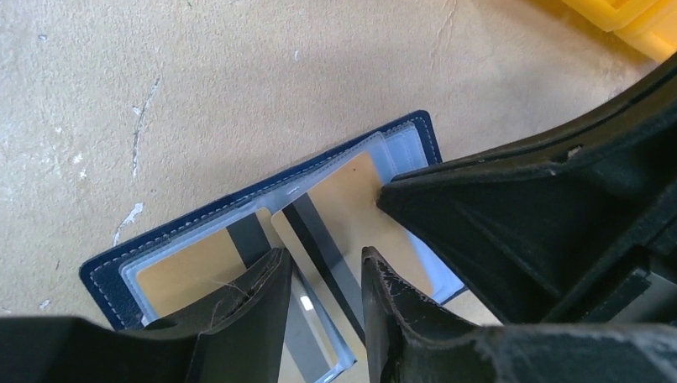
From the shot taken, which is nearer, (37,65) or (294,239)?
(37,65)

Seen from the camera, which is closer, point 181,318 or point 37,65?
point 181,318

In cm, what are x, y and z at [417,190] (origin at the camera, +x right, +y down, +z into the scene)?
(3.2, 0.0, 14.3)

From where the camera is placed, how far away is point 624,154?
8.9cm

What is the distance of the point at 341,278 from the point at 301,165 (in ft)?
0.18

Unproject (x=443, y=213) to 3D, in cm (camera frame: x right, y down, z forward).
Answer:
(4.0, 0.9, 13.9)

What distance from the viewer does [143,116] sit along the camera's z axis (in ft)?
0.42

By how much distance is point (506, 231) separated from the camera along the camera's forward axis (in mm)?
123

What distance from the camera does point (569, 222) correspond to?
10.8 centimetres

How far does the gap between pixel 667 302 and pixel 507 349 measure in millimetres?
87

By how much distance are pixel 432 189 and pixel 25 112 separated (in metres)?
0.14

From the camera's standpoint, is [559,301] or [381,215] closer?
[559,301]

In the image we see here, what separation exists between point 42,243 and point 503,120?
218 mm

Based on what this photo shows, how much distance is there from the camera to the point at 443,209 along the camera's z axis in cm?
13.8

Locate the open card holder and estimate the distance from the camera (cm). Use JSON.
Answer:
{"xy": [109, 275], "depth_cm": 13.1}

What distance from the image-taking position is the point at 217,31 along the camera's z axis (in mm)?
134

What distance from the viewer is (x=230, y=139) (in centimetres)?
14.2

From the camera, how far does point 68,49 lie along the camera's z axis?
0.12 meters
